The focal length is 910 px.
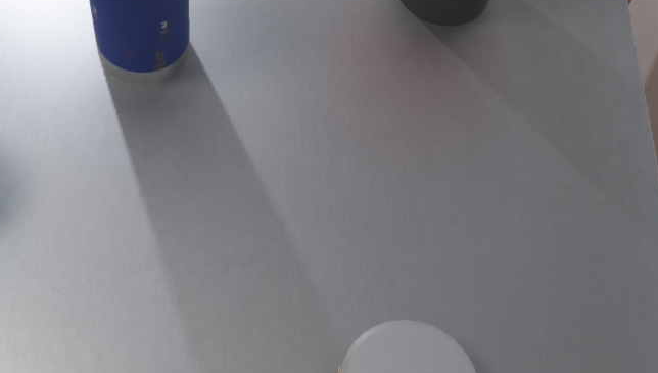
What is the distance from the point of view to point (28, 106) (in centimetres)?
62.7

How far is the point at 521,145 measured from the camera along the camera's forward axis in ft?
2.181

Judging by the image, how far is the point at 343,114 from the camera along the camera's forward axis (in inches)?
25.88

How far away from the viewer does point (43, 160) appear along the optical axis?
61.0cm

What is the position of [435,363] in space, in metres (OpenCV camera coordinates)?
(0.064, 0.105, 0.544)

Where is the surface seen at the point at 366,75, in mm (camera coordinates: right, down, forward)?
(27, -82, 676)

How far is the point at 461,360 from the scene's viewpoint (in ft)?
1.795

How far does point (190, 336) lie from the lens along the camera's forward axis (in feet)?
1.863

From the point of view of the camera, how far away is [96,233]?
59.1 centimetres

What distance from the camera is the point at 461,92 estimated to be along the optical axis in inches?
26.75

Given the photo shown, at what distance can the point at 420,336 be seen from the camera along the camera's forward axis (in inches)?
21.68
